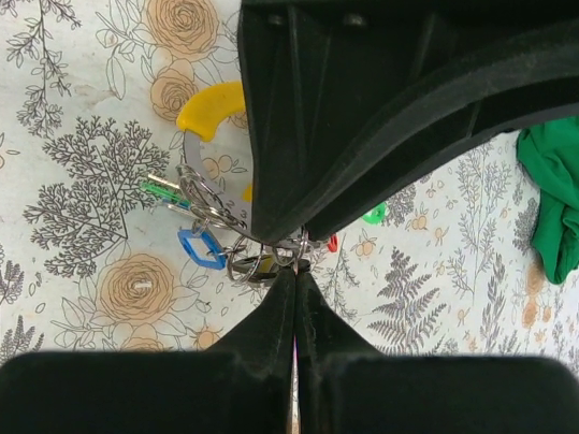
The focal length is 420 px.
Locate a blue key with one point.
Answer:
(200, 247)

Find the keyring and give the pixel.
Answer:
(208, 204)

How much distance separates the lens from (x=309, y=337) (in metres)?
0.09

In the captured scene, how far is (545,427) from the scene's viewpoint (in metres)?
0.03

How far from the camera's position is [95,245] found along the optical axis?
0.21 meters

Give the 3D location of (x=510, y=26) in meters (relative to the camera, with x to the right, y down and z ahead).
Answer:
(0.043, -0.037, 0.081)

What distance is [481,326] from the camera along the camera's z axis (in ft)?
1.31

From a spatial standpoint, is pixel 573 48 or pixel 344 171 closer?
pixel 573 48

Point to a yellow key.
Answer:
(266,265)

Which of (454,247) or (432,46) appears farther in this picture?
(454,247)

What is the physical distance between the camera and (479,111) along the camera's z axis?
4.51 inches

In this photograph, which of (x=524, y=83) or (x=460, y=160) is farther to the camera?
(x=460, y=160)

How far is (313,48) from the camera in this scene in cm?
11.3

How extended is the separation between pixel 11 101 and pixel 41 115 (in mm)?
12

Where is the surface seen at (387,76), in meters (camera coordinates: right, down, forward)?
(0.024, -0.034, 0.102)

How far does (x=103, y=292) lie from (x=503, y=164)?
35.3cm

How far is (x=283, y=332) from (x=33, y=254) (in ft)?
0.54

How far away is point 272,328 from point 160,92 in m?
0.17

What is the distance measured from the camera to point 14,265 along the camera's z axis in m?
0.20

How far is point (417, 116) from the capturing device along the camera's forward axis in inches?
3.73
